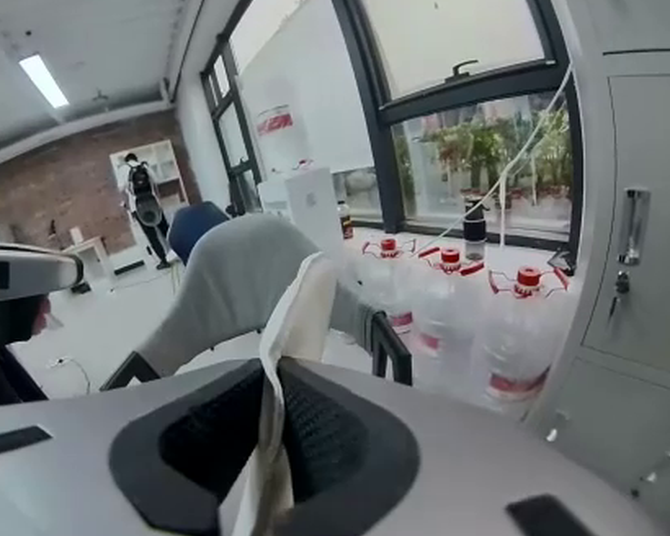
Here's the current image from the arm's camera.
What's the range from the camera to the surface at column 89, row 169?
Roughly 247 cm from the viewpoint.

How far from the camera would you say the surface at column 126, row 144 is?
The surface at column 126, row 144 sits about 275 cm away.

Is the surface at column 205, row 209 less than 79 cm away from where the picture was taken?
no

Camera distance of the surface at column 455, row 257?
84 cm or so.

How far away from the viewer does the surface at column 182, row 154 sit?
The surface at column 182, row 154 sits about 337 cm away.

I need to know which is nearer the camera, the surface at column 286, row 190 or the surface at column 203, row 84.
Going with the surface at column 286, row 190.

